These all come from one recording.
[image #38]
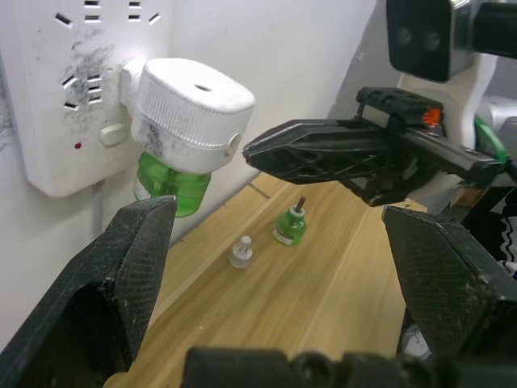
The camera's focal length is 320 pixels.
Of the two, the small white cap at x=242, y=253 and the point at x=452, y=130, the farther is the small white cap at x=242, y=253.
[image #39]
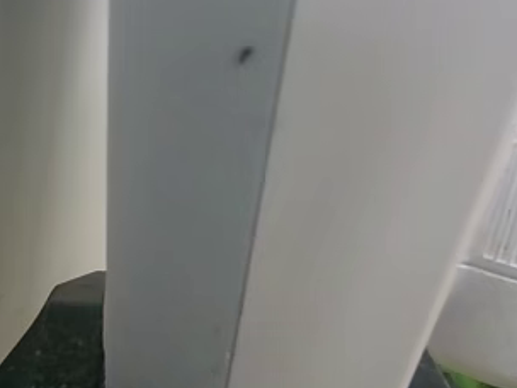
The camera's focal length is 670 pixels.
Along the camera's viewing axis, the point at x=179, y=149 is 2.0in out.
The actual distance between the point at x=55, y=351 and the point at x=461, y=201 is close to 1.7in.
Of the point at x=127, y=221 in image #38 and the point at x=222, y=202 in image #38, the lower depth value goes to the point at x=127, y=221 in image #38.
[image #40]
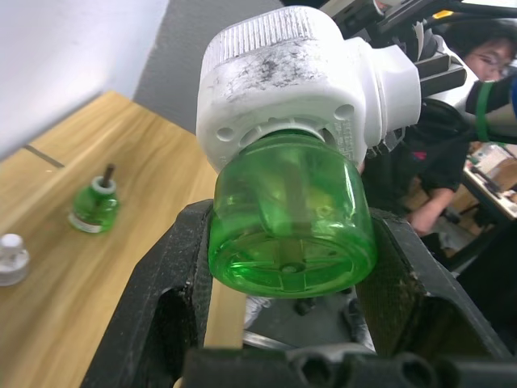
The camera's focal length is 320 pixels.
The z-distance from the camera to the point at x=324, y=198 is 3.0in.
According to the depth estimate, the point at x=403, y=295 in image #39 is 2.2in from the camera.
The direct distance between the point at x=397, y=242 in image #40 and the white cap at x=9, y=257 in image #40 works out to 11.4in.
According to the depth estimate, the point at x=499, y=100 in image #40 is 10.8in from the camera.
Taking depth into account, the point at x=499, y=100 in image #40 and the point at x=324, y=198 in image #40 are 11.3in apart.
